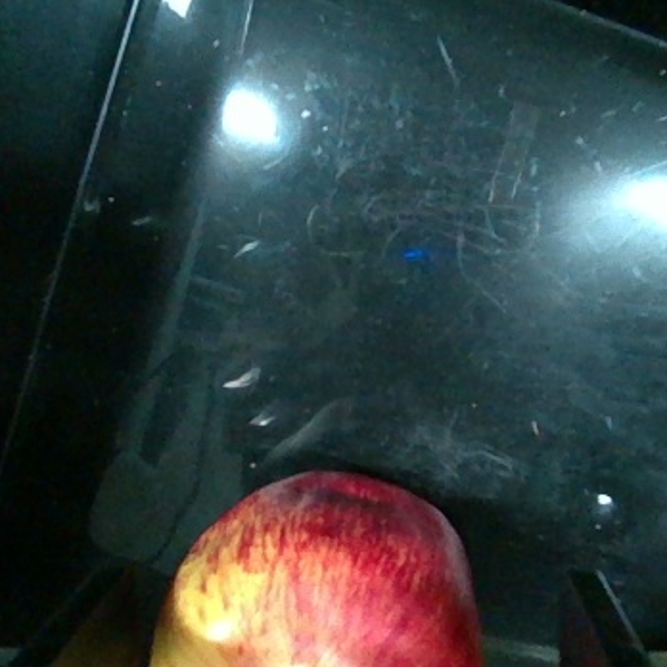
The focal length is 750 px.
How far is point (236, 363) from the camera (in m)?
0.19
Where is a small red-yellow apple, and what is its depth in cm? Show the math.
Pixel: (319, 637)
Edge pixels: (156, 633), (480, 633)
Size in pixels = 480 - 156 = 324 px
Real size ≈ 5.9 cm
Depth = focal length × real size / size in pixels = 750 × 5.9 / 324 = 13.7 cm
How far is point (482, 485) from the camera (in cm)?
18.8
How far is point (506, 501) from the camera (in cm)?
18.8
